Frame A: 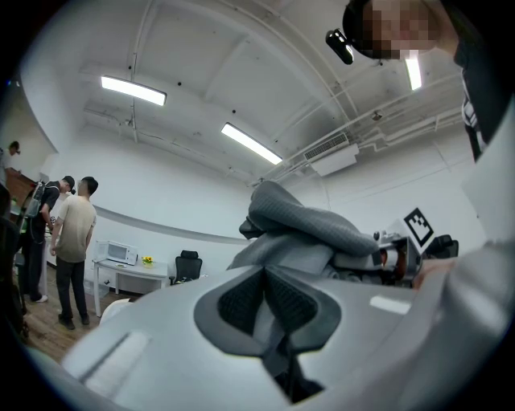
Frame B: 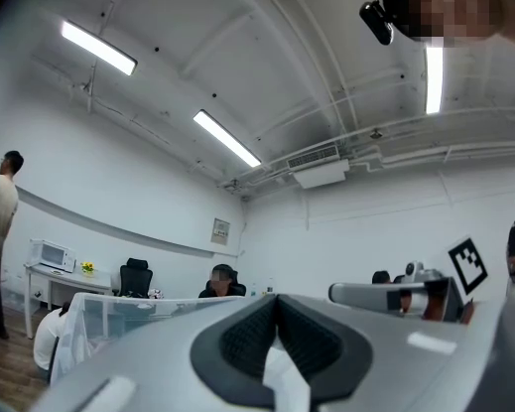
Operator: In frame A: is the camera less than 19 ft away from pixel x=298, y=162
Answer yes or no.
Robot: yes
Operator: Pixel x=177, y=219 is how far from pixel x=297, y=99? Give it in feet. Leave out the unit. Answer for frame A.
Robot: 10.3
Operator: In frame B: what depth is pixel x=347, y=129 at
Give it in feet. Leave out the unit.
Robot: 7.3
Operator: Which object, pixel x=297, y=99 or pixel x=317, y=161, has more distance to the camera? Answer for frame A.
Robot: pixel x=317, y=161
